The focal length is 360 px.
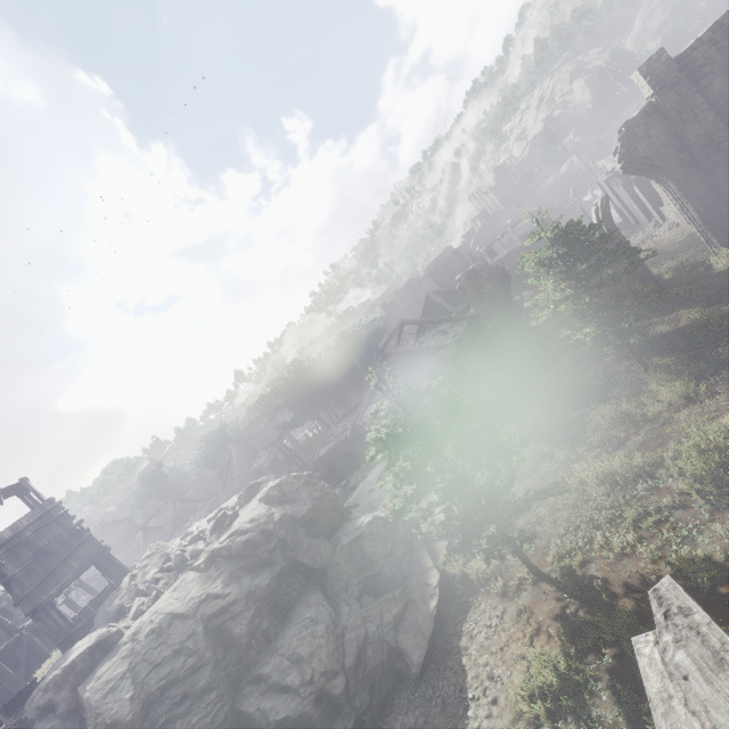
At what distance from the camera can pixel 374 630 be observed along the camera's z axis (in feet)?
40.2

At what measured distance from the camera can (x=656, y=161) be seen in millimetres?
20672

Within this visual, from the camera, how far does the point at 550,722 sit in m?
8.08

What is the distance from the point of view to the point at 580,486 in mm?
13250

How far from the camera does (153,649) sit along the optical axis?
11.8 metres

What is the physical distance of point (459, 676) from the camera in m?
10.4

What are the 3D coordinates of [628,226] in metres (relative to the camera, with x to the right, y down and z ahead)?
(31.85, -16.72, 44.03)

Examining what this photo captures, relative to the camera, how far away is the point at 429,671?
36.4 ft

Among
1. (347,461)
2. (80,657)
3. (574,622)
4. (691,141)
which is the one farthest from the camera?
(347,461)

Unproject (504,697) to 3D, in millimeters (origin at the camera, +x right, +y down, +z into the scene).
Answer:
(3499, 8355, 9141)

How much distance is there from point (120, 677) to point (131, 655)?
0.62 m

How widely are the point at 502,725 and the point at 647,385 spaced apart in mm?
13613

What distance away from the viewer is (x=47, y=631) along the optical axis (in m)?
17.2

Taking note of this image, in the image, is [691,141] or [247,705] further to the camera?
[691,141]

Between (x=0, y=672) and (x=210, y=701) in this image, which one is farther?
(x=0, y=672)

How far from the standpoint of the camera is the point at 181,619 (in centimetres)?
1234

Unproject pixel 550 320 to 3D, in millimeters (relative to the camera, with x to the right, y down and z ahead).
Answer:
(16701, -3933, 32688)

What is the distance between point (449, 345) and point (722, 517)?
15.8m

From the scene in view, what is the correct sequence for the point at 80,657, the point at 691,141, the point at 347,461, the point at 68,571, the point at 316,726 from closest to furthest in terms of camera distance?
the point at 316,726 → the point at 80,657 → the point at 68,571 → the point at 691,141 → the point at 347,461

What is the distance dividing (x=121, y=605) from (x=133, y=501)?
6486cm

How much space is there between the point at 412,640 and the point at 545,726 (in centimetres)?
441

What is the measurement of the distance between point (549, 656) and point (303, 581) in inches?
342

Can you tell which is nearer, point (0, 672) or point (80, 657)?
point (80, 657)
